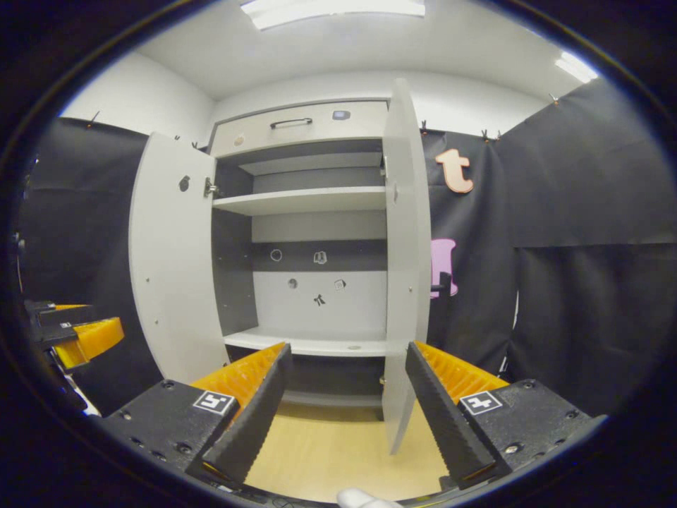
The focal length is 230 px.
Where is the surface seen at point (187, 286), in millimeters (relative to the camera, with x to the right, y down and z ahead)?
(-378, 90, 471)

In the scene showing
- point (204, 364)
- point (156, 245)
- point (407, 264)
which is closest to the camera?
point (407, 264)

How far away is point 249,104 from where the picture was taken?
1.154 meters

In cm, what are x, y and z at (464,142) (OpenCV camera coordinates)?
(70.8, -73.3, 99.6)

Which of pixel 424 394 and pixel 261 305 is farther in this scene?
pixel 261 305

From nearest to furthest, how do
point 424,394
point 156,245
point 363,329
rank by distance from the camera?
1. point 424,394
2. point 156,245
3. point 363,329

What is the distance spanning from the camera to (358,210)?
795 mm

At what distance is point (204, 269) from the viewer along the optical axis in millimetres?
541

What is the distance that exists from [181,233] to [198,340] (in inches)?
12.62

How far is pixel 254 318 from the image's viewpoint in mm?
848

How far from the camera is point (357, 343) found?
0.619 metres

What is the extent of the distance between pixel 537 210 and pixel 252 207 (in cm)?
118.0

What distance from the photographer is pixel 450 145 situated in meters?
1.006

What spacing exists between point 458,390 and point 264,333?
769 mm

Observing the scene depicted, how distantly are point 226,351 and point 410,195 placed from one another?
2.338 ft

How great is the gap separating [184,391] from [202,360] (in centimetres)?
58.5

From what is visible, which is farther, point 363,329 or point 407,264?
point 363,329

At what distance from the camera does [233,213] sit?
27.17 inches

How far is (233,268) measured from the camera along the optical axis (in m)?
0.707

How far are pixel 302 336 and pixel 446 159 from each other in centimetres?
115.8

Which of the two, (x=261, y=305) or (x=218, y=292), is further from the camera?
(x=261, y=305)

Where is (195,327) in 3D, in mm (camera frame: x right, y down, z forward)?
(-379, 214, 481)

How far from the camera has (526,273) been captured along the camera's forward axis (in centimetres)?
84.4
